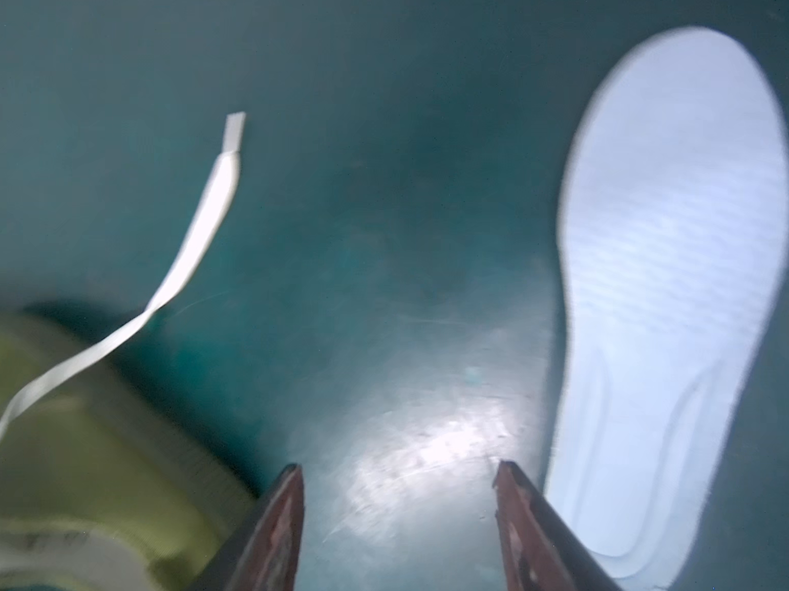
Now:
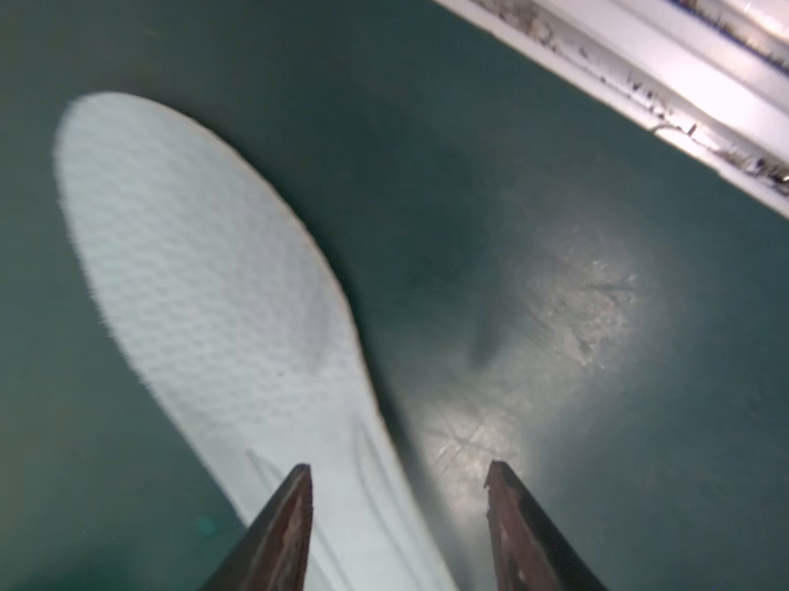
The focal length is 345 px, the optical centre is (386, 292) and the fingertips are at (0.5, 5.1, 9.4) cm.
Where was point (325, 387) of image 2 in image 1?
[706, 325]
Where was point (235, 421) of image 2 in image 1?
[608, 312]
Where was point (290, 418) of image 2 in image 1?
[657, 333]
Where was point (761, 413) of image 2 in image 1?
out of view
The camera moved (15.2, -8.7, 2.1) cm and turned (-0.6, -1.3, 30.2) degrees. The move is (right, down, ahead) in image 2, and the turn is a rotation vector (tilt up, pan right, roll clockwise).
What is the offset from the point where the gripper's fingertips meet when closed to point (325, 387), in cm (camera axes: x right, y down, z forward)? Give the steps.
In image 1: (706, 325)
Lens distortion: small
Corrected for the turn = (706, 325) rotated by (0.6, 1.3, -30.2) degrees = (693, 151)
Shift in x = 693 − 325 = 368 px
Pixels from centre = 693 − 386 = 307 px
Depth = (focal length × move right − pixels from centre × move ahead) / shift = (345 × 15.2 − 307 × 2.1) / 368 = (5244 − 644.7) / 368 = 4599.3 / 368 = 12.5 cm
Right of the camera ≈ -2.2 cm
Down from the camera ≈ 3.2 cm
From the fingertips = (right, down, depth) − fingertips = (-2.2, 3.2, 12.5) − (0.5, 5.1, 9.4) = (-2.7, -1.9, 3.1) cm
Between the fingers? no
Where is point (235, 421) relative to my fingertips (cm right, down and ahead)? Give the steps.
In image 1: (608, 312)
Lens distortion: small
Corrected for the turn = (608, 312) rotated by (0.6, 1.3, -30.2) degrees = (598, 191)
Shift in x = 598 − 235 = 363 px
Pixels from centre = 598 − 386 = 212 px
Depth = (focal length × move right − pixels from centre × move ahead) / shift = (345 × 15.2 − 212 × 2.1) / 363 = (5244 − 445.2) / 363 = 4798.8 / 363 = 13.2 cm
Right of the camera ≈ -5.8 cm
Down from the camera ≈ 4.6 cm
From the fingertips = (right, down, depth) − fingertips = (-5.8, 4.6, 13.2) − (0.5, 5.1, 9.4) = (-6.3, -0.5, 3.8) cm
Between the fingers? no
